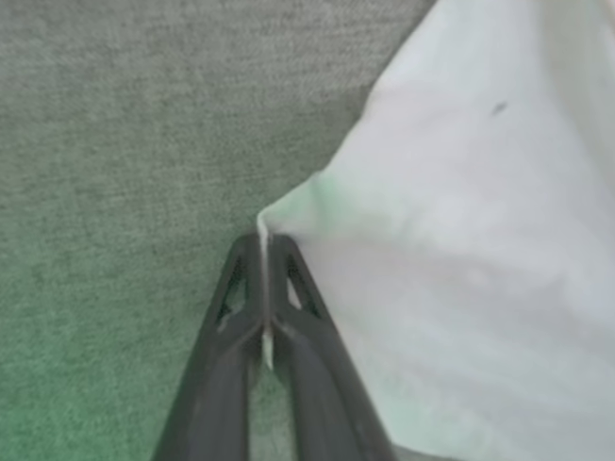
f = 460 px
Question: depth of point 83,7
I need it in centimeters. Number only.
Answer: 8.6

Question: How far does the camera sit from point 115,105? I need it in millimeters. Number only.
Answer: 90

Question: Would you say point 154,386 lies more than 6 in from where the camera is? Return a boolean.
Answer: False

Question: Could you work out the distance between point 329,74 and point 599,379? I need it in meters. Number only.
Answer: 0.095

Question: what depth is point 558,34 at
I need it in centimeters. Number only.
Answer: 10.1

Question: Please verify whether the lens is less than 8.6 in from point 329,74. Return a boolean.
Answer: True

